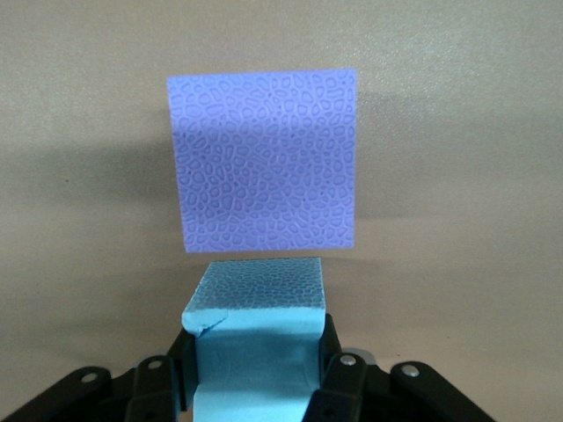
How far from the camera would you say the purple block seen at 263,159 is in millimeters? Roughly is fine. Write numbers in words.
One hundred eleven millimetres.

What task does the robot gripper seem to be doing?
Moving or stacking textured blocks

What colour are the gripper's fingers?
The gripper's fingers are black.

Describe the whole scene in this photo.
A black gripper at the bottom of the view holds a light blue block with a textured top. Just beyond it, a purple square block with a pebbled texture sits on a plain beige-grey surface. Soft shadows fall across the surface, and nothing else is lying on it.

